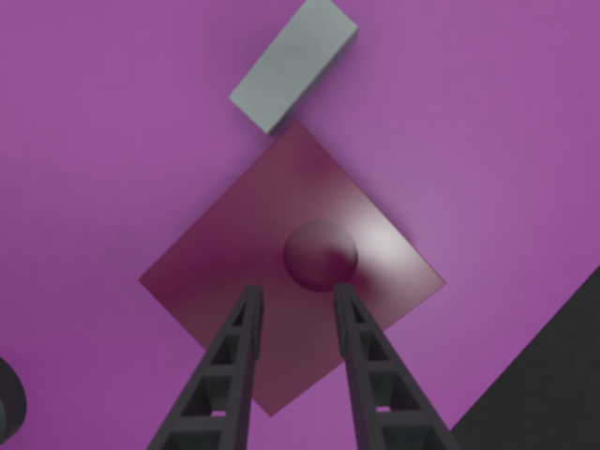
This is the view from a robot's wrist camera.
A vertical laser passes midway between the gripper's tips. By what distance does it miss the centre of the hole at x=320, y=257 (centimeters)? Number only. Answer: 1
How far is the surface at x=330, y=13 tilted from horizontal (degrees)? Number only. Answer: 0
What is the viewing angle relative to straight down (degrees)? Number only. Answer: 12
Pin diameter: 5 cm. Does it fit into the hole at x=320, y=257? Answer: nope
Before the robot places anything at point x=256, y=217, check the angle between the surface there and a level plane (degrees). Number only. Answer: 0
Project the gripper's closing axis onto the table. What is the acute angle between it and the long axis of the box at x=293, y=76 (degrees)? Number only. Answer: 46
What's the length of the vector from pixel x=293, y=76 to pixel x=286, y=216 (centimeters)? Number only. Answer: 8
